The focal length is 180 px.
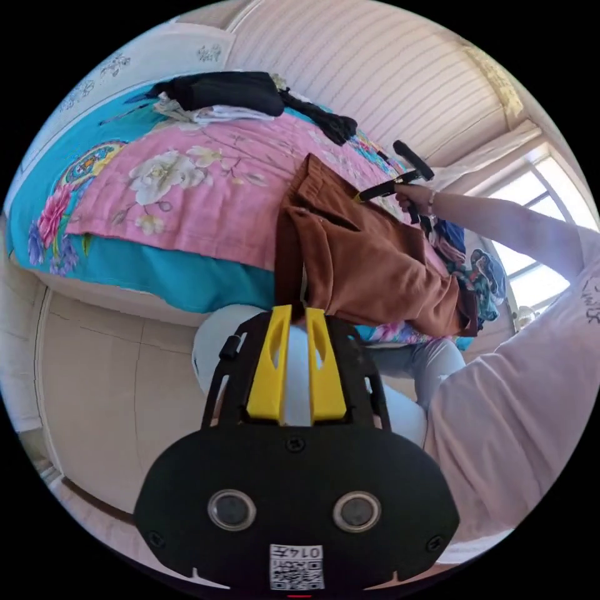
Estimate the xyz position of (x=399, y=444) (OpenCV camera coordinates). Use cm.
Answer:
(3.3, 4.7, 4.3)

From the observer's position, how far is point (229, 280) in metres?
0.210

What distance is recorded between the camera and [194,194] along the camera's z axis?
176 millimetres

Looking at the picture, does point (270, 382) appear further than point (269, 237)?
No

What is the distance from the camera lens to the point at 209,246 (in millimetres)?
189

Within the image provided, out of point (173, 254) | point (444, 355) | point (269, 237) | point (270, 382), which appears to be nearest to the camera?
point (270, 382)

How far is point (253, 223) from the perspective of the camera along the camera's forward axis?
21.8cm

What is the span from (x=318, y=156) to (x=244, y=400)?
0.557m

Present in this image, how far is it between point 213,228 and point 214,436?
21.7 centimetres

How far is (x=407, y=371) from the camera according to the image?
56.5 cm

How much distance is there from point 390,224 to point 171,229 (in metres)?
0.515

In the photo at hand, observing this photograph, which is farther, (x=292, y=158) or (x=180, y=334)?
(x=180, y=334)

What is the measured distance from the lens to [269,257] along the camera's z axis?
8.90 inches

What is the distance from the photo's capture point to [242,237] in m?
0.209

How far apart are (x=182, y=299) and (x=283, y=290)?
5.20 inches

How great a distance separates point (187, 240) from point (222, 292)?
0.080 m

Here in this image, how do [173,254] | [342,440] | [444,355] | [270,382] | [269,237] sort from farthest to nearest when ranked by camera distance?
[444,355] > [269,237] > [173,254] > [270,382] > [342,440]

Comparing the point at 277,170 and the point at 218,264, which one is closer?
the point at 218,264

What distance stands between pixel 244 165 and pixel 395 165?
4.863 ft

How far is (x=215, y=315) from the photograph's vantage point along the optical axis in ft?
0.657

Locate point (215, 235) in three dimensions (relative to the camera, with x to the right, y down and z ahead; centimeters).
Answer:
(-10.7, -8.8, 19.2)

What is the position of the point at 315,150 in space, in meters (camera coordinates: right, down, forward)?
(0.036, -0.445, 0.388)

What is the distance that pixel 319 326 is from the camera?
0.332 feet
